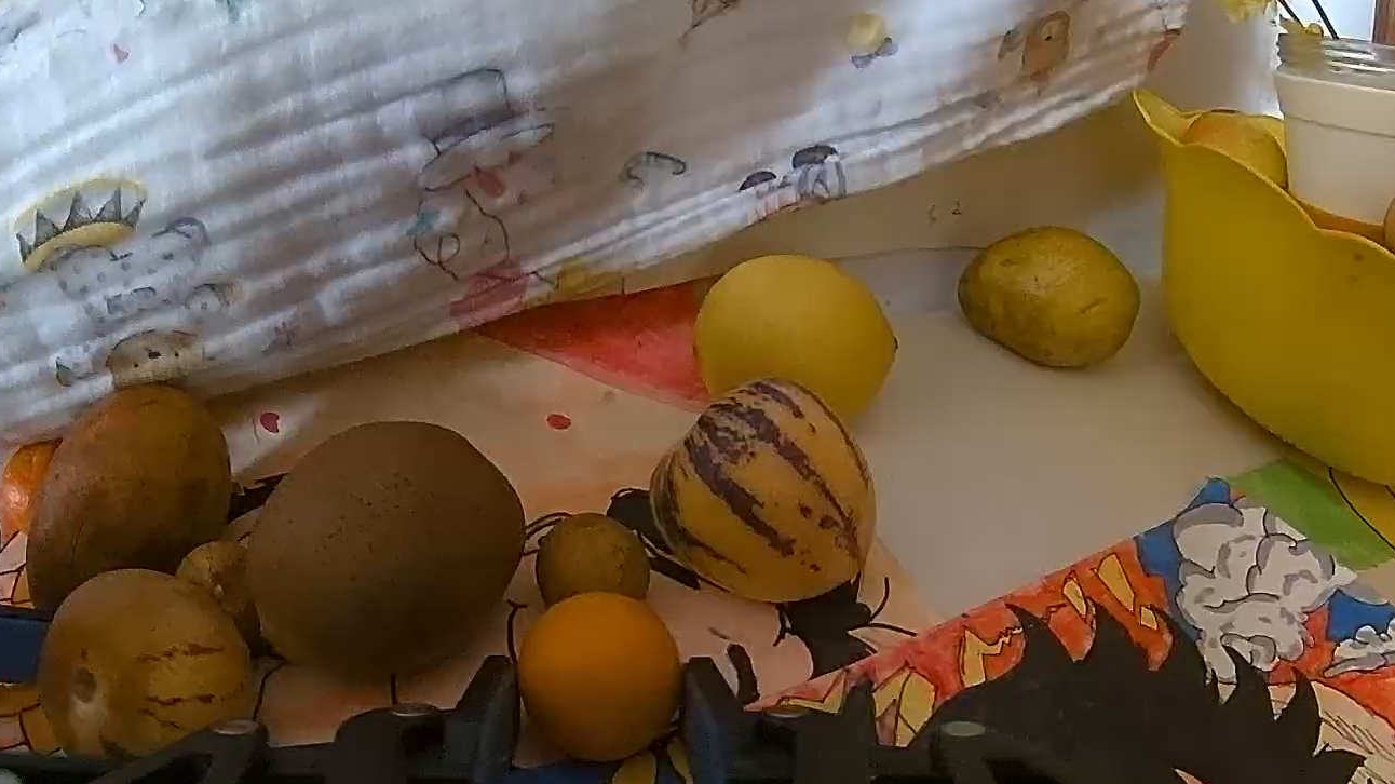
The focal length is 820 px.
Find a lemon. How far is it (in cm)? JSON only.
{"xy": [784, 316], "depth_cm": 21.5}
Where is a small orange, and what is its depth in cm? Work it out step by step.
Location: (598, 663)
Endpoints: (566, 599), (635, 753)
Size in the image = sqrt((635 - 566)**2 + (753 - 599)**2) = 169 px
Real size ~ 3.2 cm
Distance from the camera = focal length * real size / size in the image = 820 * 3.2 / 169 = 15.5 cm
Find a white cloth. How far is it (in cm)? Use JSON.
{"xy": [214, 64], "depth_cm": 15.3}
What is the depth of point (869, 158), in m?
0.229
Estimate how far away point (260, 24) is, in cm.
15.2
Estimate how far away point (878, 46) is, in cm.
21.3
